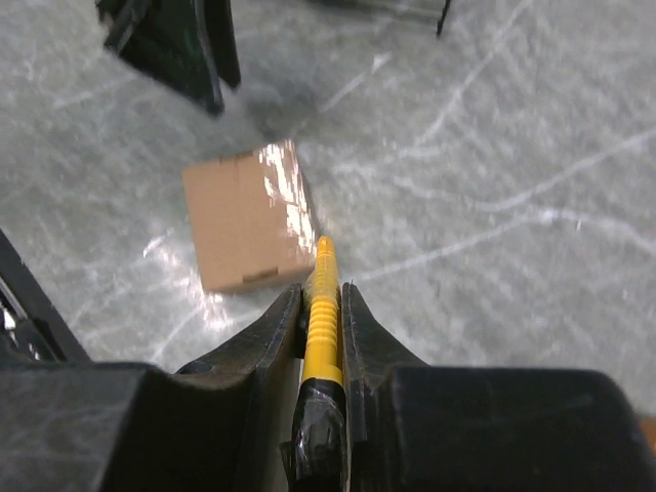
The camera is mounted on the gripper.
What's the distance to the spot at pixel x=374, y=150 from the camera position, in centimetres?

41.0 centimetres.

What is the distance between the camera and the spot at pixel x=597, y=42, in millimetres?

Looks like 419 millimetres.

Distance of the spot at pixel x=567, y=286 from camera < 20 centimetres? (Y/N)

N

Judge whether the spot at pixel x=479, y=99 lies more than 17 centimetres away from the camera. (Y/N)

Y

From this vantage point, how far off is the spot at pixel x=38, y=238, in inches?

Close to 16.2 inches.

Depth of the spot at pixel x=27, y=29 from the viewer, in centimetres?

Estimated at 44.9 centimetres.

